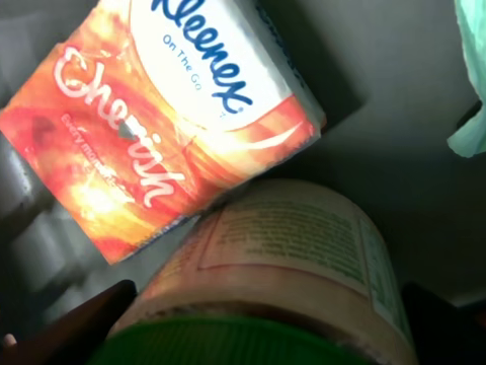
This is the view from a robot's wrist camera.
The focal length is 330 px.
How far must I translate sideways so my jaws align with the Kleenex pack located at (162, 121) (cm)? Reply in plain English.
The side-to-side move that centers the gripper on the Kleenex pack located at (162, 121) is 2 centimetres to the left.
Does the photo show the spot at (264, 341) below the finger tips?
Yes.
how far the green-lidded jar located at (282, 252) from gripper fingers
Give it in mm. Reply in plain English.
Measured from the fingertips, the green-lidded jar located at (282, 252) is 32 millimetres away.
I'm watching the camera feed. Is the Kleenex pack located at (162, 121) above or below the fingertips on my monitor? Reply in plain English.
In the image, the Kleenex pack located at (162, 121) is above the fingertips.
